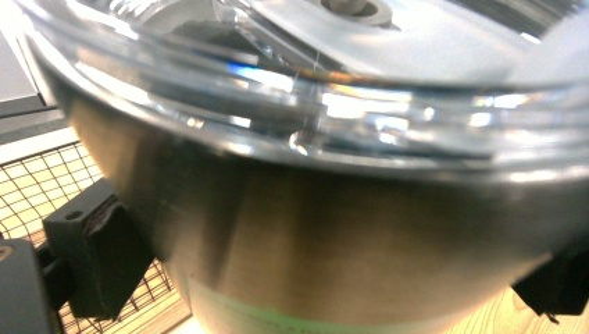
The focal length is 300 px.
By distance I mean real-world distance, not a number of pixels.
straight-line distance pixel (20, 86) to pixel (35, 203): 155.5 centimeters.
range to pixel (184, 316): 24.3 centimeters.
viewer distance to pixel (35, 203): 31.1 centimeters.
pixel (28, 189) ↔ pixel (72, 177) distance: 4.1 centimeters.
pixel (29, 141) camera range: 37.9 centimeters.
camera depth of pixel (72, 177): 34.0 centimeters.
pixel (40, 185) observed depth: 32.8 centimeters.
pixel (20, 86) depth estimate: 140.8 centimeters.
